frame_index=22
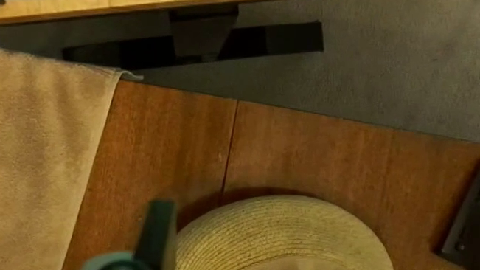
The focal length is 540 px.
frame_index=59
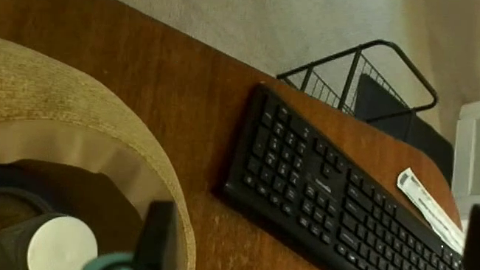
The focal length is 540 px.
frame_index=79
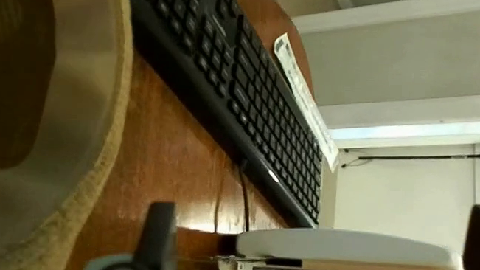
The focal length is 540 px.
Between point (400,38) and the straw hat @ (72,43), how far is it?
Best guess: 221.3 centimetres.
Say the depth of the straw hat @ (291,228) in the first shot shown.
57.3 centimetres.
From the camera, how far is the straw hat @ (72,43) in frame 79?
Somewhere near 20.5 centimetres.
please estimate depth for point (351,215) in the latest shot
About 323.1 centimetres from the camera.
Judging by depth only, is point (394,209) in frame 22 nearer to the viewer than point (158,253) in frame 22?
No.
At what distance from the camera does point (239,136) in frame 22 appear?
It's about 64.9 centimetres away.
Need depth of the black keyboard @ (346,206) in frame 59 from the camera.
I'd say 60.5 centimetres.
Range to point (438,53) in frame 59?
I'd say 236.4 centimetres.
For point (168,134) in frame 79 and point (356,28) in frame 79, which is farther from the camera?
Point (356,28) in frame 79, it's more distant.
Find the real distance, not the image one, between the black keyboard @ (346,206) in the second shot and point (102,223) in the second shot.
I'd say 32.0 centimetres.
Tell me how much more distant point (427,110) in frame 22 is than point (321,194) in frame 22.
Point (427,110) in frame 22 is 74.1 centimetres farther back.
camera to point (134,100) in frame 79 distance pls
Depth: 38.2 centimetres.
